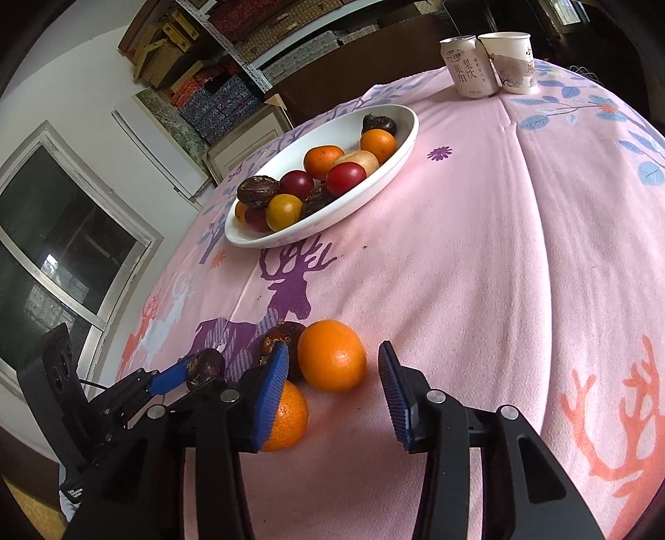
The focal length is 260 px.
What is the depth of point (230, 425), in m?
0.067
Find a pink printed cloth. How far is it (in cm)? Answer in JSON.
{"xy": [506, 263], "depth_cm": 12.0}
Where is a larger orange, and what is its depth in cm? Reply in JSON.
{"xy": [331, 353], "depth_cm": 12.0}
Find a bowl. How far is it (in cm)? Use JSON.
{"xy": [340, 132], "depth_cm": 33.2}
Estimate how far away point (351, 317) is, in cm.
16.3
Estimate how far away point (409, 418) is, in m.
0.068
